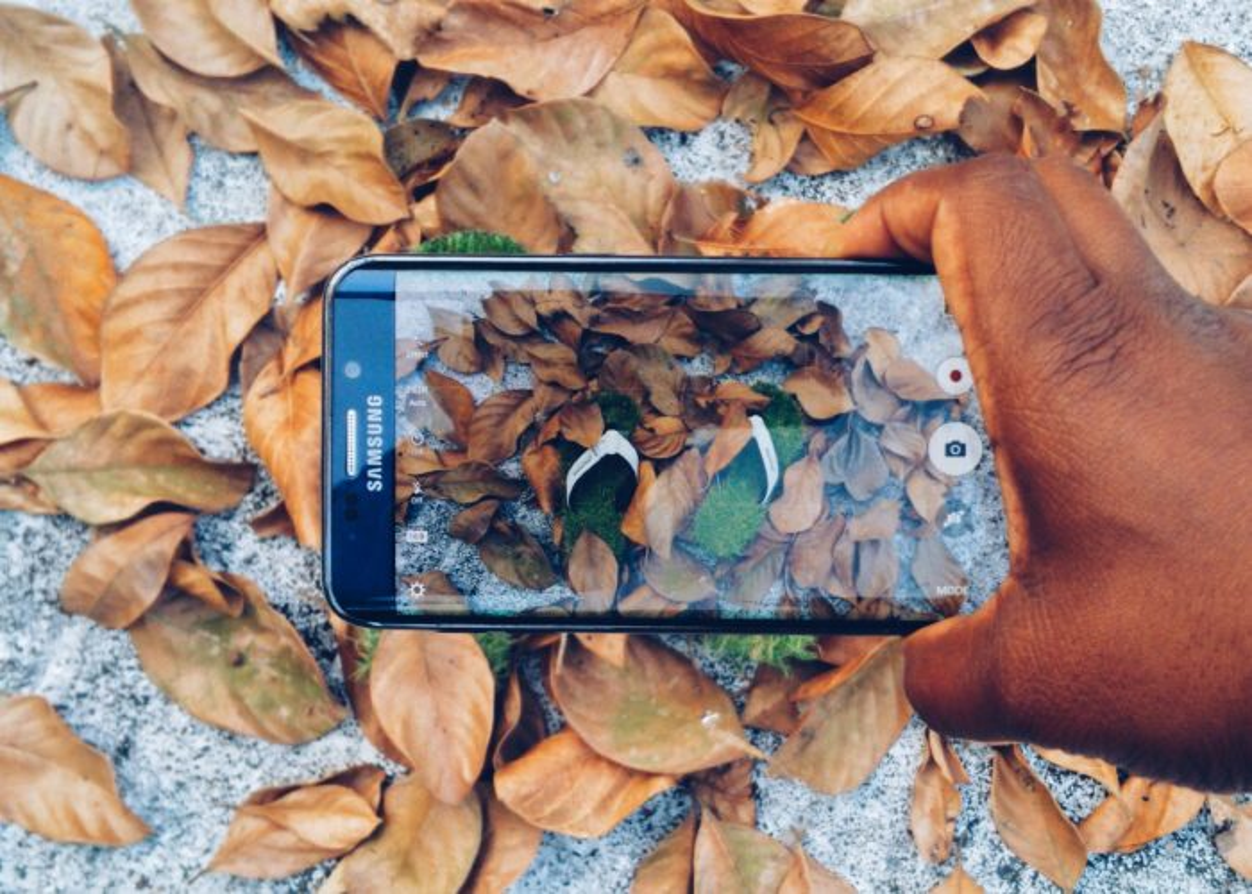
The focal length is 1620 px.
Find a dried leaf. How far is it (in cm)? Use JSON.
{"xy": [560, 179], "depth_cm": 35.4}
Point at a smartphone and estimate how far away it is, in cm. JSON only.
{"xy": [651, 444], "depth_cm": 33.5}
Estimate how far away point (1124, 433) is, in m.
0.28
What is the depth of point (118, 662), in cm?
36.5
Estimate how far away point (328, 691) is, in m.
0.36
